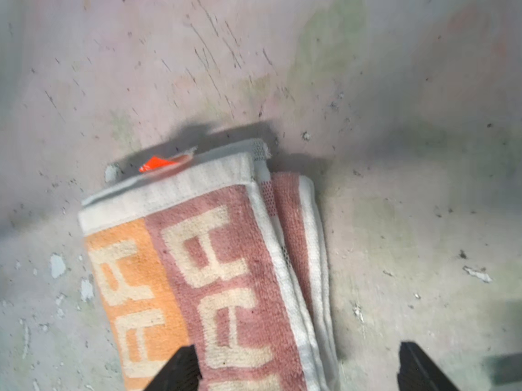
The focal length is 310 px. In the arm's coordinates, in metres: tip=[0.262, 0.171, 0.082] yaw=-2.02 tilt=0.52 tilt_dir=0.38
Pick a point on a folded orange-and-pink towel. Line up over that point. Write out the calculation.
Folded orange-and-pink towel: at (227, 286)
Spot straight below the gripper: (345, 269)
Error right in the picture: about -0.056 m
Error up in the picture: about -0.008 m
Picture right, in the arm's axes = (cos(yaw), sin(yaw)) = (cos(-2.02), sin(-2.02)) = (-0.434, -0.901)
Picture up, in the arm's axes = (-sin(yaw), cos(yaw)) = (0.901, -0.434)
Move = error right * picture right + error up * picture up = -0.056 * (-0.434, -0.901) + (-0.008) * (0.901, -0.434) = (0.017, 0.054) m
Goal = tip + move = (0.262, 0.171) + (0.017, 0.054) = (0.279, 0.225) m
Length of the move = sqrt(0.017^2 + 0.054^2) = 0.057 m
Lined up before moving (within 0.02 m)? 0.057 >= 0.02, so no
